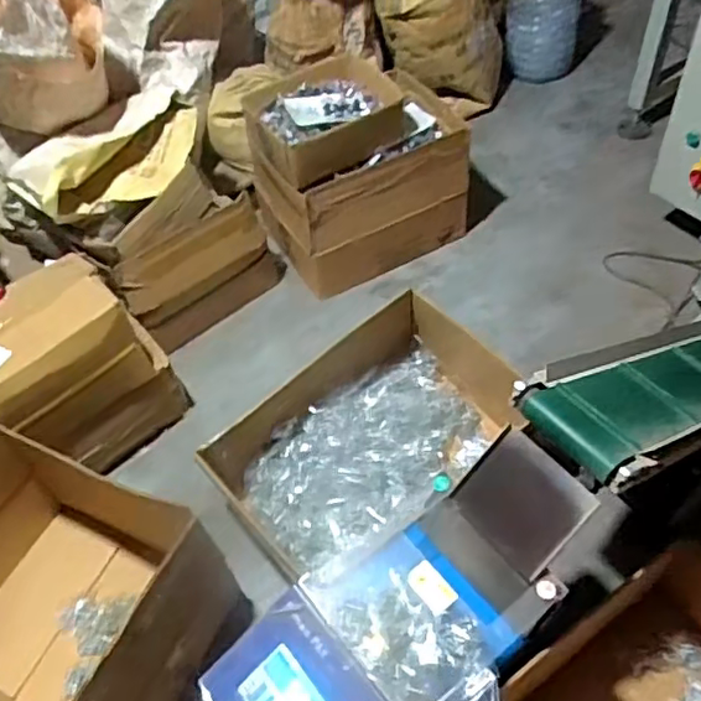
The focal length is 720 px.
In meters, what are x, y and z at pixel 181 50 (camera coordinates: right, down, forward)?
(-0.399, -0.708, 1.695)

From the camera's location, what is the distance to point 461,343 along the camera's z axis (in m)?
1.43

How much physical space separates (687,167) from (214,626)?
1.35 m

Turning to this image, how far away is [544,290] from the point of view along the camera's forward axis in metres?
1.82

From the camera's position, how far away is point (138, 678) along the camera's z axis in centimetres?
110.3

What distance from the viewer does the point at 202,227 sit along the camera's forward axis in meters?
1.62

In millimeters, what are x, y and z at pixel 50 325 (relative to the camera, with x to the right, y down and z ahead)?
(-568, -48, 1359)

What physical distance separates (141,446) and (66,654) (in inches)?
16.75

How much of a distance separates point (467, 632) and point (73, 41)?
4.574ft

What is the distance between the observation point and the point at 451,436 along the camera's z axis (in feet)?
4.78

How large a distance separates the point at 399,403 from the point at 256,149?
2.237ft

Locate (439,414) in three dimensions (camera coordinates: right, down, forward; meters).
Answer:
(0.180, 0.130, 1.464)

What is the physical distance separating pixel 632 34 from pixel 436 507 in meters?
1.80

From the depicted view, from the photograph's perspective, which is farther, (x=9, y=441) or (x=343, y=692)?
(x=9, y=441)

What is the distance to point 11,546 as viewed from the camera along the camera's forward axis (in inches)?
55.40

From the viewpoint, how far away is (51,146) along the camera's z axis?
1.53 metres

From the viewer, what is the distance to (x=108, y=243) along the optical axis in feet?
4.88

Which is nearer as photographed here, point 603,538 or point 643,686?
point 643,686

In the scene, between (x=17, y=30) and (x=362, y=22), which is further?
(x=362, y=22)

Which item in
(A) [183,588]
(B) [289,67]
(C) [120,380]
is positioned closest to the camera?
(A) [183,588]

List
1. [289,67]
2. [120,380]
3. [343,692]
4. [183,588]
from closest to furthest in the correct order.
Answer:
[343,692], [183,588], [120,380], [289,67]

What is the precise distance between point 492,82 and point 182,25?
90.5 cm

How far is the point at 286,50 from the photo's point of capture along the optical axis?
1.78 m
